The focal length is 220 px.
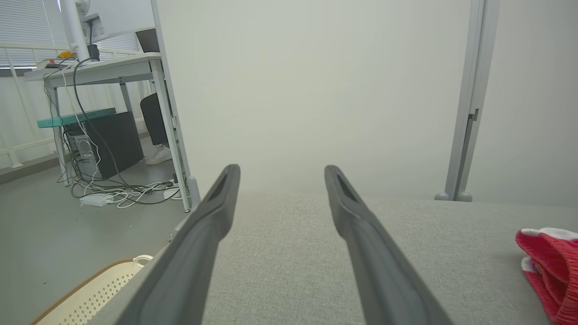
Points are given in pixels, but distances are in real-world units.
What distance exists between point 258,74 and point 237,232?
53.9 centimetres

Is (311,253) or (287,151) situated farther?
(287,151)

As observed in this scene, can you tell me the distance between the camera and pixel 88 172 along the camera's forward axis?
1601mm

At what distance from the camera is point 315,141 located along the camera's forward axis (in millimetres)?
752

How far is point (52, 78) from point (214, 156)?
1.26 m

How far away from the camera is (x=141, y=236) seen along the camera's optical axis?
974mm

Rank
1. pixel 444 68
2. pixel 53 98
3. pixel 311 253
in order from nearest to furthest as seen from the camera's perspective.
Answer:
1. pixel 311 253
2. pixel 444 68
3. pixel 53 98

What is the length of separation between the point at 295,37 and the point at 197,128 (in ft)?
1.67

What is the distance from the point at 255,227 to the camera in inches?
15.41

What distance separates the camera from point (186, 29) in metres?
0.76

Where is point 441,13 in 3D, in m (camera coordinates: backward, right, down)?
(-0.554, 0.393, -0.367)

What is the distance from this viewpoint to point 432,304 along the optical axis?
0.05 meters

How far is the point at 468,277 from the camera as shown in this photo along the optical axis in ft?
0.82

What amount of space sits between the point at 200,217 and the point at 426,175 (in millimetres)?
765

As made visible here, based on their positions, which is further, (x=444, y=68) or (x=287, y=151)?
(x=287, y=151)

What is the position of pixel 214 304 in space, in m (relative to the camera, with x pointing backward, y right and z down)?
(-0.251, -0.088, 0.175)

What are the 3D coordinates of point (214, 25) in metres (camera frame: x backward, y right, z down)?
(-0.726, -0.252, -0.433)

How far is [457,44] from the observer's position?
565mm

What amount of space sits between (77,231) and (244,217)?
1.18 m

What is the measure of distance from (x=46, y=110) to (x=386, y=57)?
7.084 ft

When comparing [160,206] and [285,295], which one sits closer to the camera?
[285,295]

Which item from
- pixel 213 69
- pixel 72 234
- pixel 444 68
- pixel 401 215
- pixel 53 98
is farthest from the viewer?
pixel 53 98

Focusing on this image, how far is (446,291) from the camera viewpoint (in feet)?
0.78
